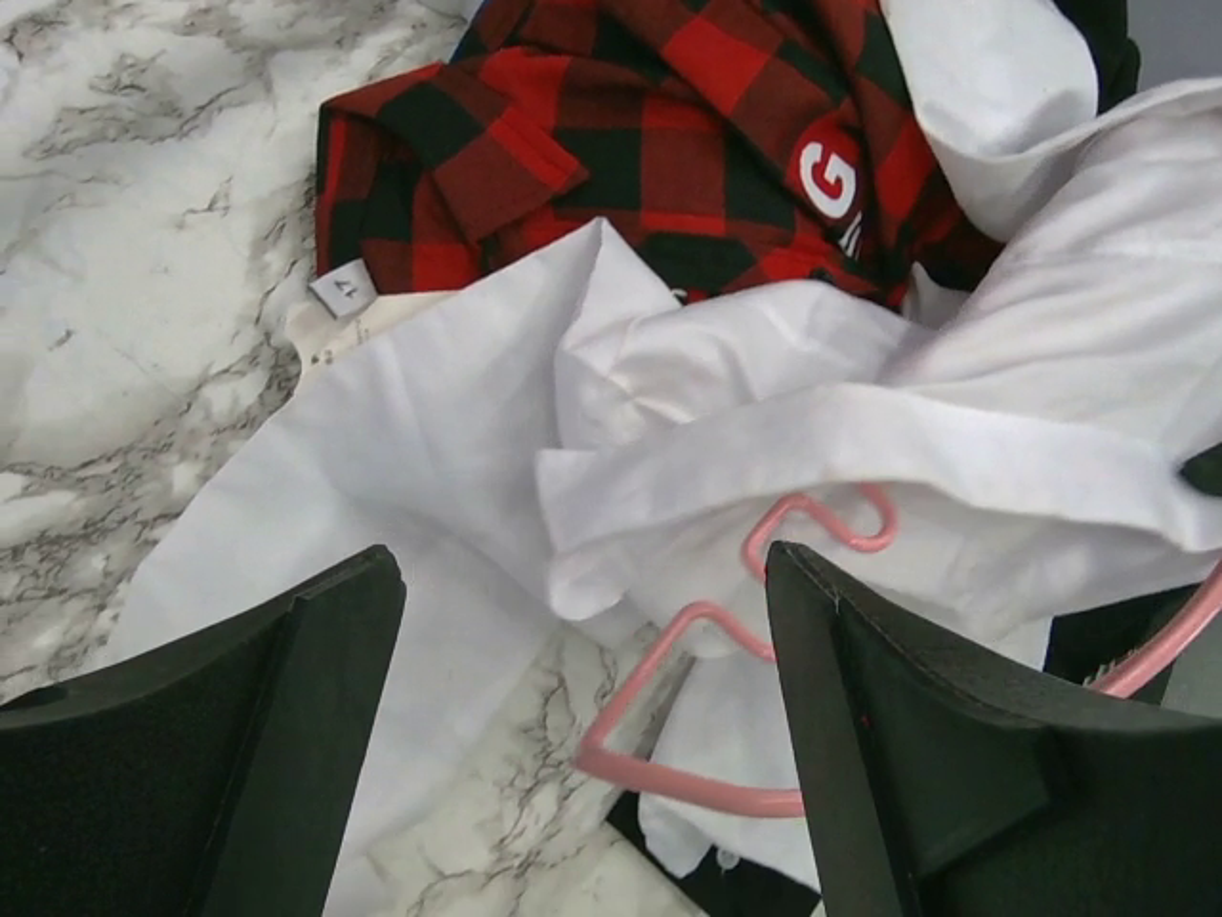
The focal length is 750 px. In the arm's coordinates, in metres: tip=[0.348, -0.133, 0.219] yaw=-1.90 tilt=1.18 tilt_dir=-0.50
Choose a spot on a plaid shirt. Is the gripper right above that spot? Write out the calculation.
Plaid shirt: at (739, 134)
Going straight down, the gripper lands at: (425, 623)
Offset right in the image ≈ 0.100 m
Offset up in the image ≈ 0.196 m
Image right, in the arm's axes = (cos(yaw), sin(yaw)) = (cos(-1.90), sin(-1.90)) = (-0.323, -0.946)
Image up, in the arm's axes = (-sin(yaw), cos(yaw)) = (0.946, -0.323)
Move = offset right · image right + offset up · image up = 0.100 · (-0.323, -0.946) + 0.196 · (0.946, -0.323) = (0.153, -0.158) m
Target = tip + move = (0.348, -0.133) + (0.153, -0.158) = (0.501, -0.291) m
Distance to move = √(0.153² + (-0.158)²) = 0.220 m
Lined up (within 0.02 m)? 0.220 ≥ 0.02, so no
